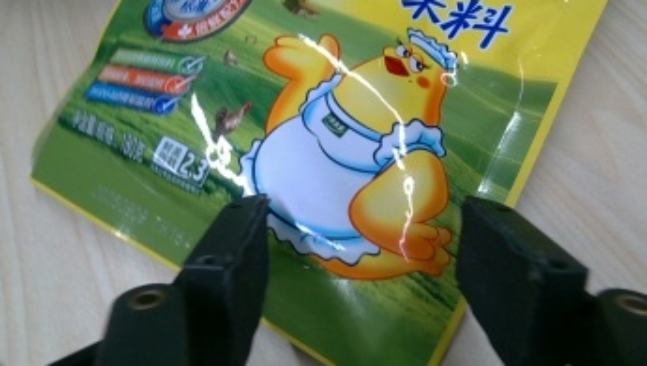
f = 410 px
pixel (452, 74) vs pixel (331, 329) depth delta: 0.9 inches
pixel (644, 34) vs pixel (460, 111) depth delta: 1.2 inches
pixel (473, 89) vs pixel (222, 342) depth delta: 2.2 inches
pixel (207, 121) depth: 4.6 inches
